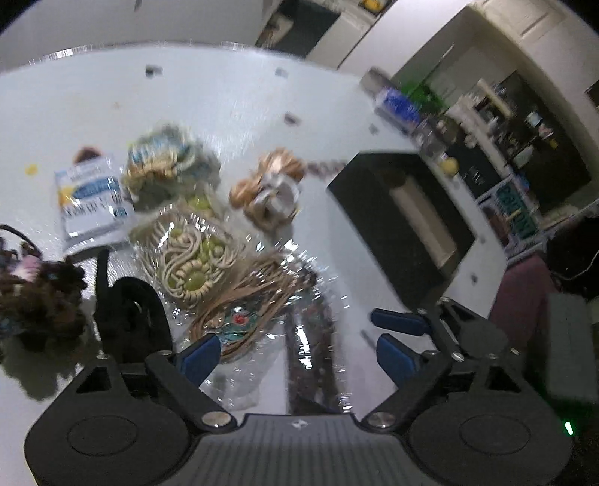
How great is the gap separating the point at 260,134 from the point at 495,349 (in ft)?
1.113

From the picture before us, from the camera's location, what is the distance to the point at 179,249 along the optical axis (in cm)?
18.3

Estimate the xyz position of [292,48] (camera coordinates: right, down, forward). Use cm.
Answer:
(-3.2, -116.1, 109.7)

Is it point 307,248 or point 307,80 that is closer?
point 307,248

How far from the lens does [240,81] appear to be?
361 mm

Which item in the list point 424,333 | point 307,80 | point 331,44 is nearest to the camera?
point 424,333

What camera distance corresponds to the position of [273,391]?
0.200 m

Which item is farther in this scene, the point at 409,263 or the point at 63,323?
the point at 409,263

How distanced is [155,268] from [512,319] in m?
1.746

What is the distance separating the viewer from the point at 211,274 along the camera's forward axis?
0.190 m

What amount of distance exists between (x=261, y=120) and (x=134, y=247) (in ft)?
0.836

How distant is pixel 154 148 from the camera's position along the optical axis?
0.610 feet

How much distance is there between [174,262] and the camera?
176 mm

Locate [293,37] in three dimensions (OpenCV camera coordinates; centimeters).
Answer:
(-2.7, -117.1, 101.9)

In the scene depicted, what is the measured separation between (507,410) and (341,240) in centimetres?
26.9

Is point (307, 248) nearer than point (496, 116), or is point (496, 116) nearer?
point (307, 248)

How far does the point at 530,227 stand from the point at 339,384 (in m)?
1.707

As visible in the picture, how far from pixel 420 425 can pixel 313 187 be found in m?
0.306

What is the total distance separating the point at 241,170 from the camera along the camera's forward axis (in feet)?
0.915

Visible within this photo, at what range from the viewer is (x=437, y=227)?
0.429 m

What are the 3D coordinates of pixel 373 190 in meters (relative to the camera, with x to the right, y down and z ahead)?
(0.083, -0.092, 0.293)

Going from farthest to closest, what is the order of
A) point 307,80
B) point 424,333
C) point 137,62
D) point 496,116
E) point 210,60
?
point 496,116
point 307,80
point 210,60
point 137,62
point 424,333

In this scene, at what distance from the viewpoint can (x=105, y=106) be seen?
0.714 ft
